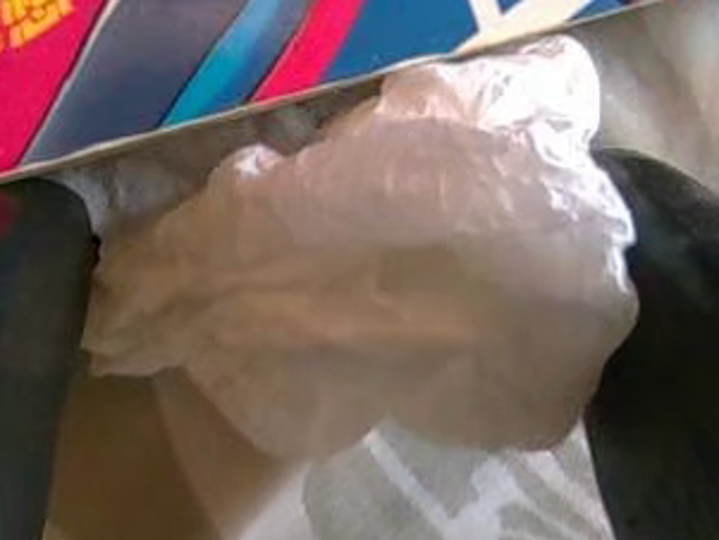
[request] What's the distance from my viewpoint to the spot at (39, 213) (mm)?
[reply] 85 millimeters.
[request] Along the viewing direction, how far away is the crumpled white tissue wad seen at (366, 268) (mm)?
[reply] 84 millimeters.
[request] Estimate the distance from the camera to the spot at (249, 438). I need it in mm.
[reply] 100 millimeters.
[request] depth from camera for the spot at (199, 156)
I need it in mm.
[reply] 96 millimeters.
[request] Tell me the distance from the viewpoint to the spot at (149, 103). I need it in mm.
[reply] 86 millimeters.
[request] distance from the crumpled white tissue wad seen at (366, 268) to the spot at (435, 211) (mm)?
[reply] 9 millimeters.
